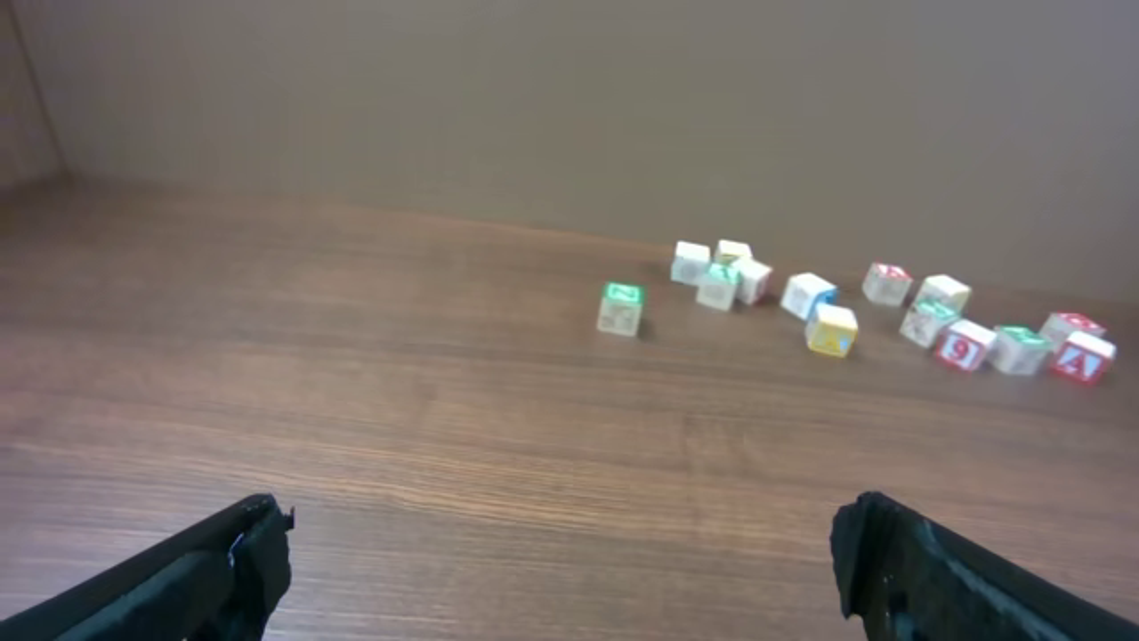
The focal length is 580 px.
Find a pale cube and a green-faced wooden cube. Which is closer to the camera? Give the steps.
Pale cube: pixel (808, 291), depth ≈ 50.3 cm
Green-faced wooden cube: pixel (623, 300), depth ≈ 44.7 cm
Comparison: 44.7 < 50.3
Closer to the camera: green-faced wooden cube
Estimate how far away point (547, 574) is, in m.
0.27
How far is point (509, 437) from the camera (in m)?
0.34
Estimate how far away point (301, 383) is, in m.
0.36
